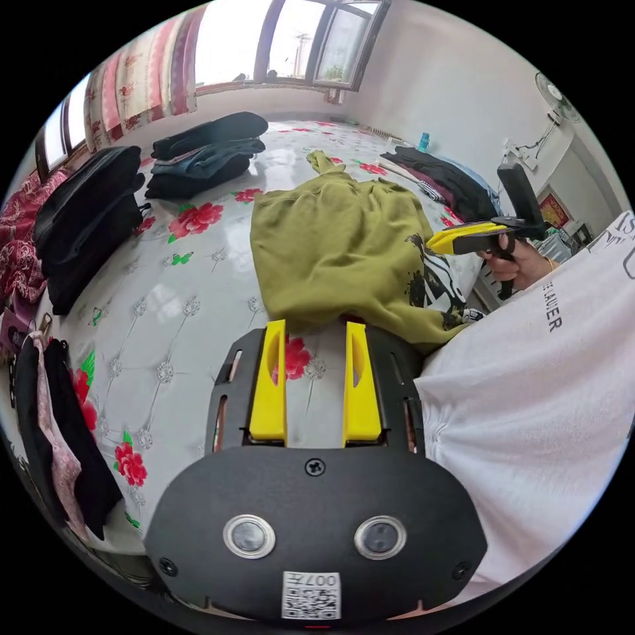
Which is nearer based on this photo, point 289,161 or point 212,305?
point 212,305

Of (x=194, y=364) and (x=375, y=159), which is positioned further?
(x=375, y=159)

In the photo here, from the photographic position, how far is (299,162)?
573mm

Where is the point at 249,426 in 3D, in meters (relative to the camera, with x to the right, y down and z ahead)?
(-0.028, 0.040, 0.063)

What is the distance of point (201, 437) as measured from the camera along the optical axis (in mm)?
202

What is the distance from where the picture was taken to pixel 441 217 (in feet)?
1.90

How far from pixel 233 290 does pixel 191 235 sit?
213 mm

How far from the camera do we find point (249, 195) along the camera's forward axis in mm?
434

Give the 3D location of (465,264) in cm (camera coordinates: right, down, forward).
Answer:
(45.9, -18.5, 47.0)

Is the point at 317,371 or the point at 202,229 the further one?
the point at 202,229

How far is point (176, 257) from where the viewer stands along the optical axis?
31.6cm

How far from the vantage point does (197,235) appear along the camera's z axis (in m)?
0.35

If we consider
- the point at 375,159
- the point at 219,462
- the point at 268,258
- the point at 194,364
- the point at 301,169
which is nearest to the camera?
the point at 219,462

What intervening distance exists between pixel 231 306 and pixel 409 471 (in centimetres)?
31.7

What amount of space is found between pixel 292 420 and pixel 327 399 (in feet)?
0.18

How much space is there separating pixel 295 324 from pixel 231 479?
243mm

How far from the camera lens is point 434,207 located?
61.2 cm

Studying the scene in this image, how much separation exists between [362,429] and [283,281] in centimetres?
26.9

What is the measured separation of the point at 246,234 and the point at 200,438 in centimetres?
39.6

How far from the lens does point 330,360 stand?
10.92 inches

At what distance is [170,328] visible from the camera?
25.8 centimetres

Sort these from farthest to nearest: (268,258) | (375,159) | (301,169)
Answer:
1. (375,159)
2. (301,169)
3. (268,258)

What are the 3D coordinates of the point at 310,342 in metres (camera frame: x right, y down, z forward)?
(-0.016, 0.031, 0.286)
